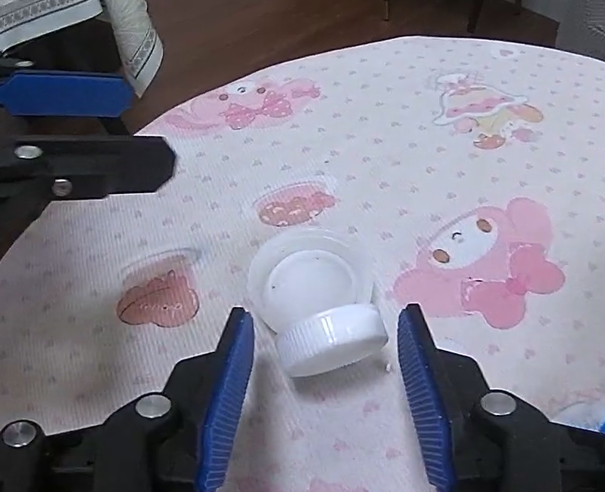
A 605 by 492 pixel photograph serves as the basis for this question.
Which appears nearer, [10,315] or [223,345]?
[223,345]

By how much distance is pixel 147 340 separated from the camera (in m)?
0.149

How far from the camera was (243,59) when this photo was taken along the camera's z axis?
47.97 inches

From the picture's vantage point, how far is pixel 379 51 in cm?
24.4

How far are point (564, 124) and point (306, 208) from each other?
0.137 meters

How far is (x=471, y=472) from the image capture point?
6.7 cm

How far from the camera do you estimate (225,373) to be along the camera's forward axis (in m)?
0.091

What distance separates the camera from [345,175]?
187 mm

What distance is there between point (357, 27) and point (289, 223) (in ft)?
4.256

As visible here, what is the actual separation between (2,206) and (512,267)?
0.158 m

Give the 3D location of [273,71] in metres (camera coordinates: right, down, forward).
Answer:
(-0.016, -0.094, 0.239)

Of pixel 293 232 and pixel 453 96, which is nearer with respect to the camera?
pixel 293 232

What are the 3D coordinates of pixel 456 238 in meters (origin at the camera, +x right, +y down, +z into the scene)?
(0.056, -0.002, 0.164)

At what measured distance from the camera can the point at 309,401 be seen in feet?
0.438

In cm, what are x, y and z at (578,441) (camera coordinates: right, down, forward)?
(5.1, 3.8, 7.0)

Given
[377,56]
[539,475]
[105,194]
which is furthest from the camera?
[377,56]

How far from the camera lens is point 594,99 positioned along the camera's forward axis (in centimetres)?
20.8

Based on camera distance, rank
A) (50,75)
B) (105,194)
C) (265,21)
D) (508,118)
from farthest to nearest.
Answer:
(265,21) > (508,118) > (50,75) > (105,194)

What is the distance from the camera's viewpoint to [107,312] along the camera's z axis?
156 mm

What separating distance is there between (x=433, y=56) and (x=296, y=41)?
1131 mm

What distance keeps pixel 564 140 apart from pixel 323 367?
16.0 cm

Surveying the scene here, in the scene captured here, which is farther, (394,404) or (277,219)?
(277,219)

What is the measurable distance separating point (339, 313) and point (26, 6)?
60.1 cm
